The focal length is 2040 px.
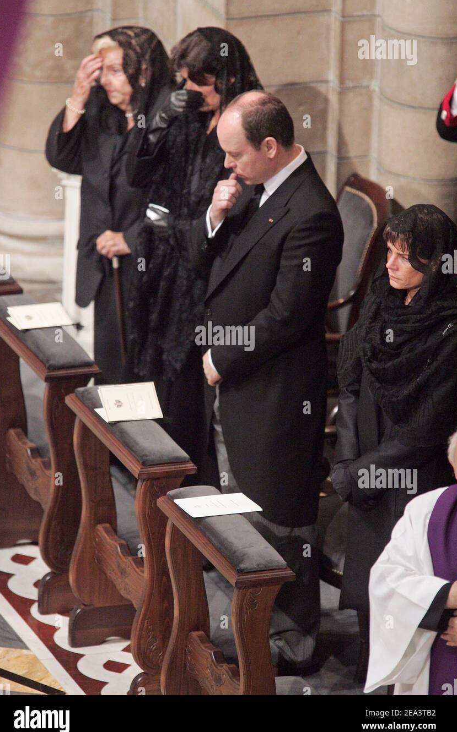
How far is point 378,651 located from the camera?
4.98m

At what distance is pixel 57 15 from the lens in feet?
45.8

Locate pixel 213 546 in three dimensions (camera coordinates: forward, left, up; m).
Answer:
(5.90, 0.04, -0.52)

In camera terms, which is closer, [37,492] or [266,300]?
[266,300]

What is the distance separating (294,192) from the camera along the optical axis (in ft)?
23.4

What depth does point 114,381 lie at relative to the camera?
10624mm

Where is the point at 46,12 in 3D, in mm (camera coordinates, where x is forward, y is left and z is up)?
(13907, 1246, 2418)

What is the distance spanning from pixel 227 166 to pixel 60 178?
7.01 metres

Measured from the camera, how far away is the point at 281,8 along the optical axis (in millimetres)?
10552

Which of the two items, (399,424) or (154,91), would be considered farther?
(154,91)

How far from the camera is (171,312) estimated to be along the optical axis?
29.9ft

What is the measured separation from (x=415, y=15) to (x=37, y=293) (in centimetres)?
644

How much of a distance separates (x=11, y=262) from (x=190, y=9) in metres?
4.30

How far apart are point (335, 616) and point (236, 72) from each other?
7.58 feet

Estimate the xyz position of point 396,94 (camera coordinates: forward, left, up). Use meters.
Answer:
(9.86, -0.81, 1.31)

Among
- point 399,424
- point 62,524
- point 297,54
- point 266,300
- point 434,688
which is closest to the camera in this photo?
point 434,688

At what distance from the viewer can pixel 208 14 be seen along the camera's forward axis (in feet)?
35.9

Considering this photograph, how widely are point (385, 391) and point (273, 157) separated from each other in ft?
3.99

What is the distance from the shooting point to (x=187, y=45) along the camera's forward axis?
28.2ft

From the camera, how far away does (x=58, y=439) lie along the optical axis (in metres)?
8.59

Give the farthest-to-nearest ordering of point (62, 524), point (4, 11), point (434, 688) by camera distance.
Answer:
point (62, 524), point (434, 688), point (4, 11)

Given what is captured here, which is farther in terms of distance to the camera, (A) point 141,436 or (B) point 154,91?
(B) point 154,91

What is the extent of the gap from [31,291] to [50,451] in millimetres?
6848
